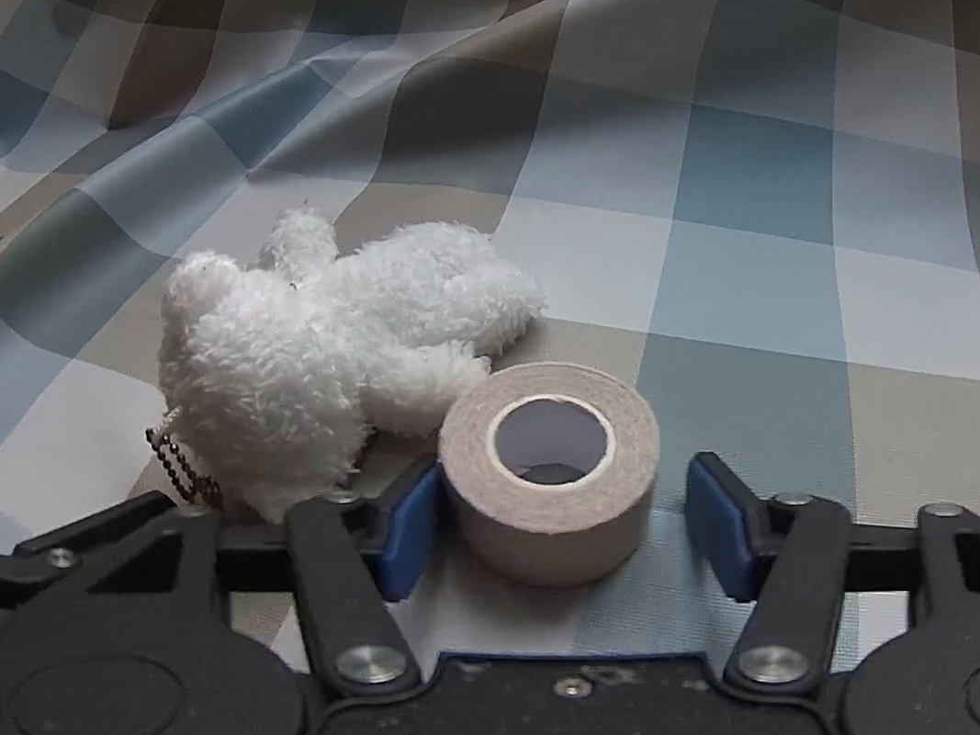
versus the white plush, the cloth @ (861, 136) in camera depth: farther
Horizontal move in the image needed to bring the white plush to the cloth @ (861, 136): right.
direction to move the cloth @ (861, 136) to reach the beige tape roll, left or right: left
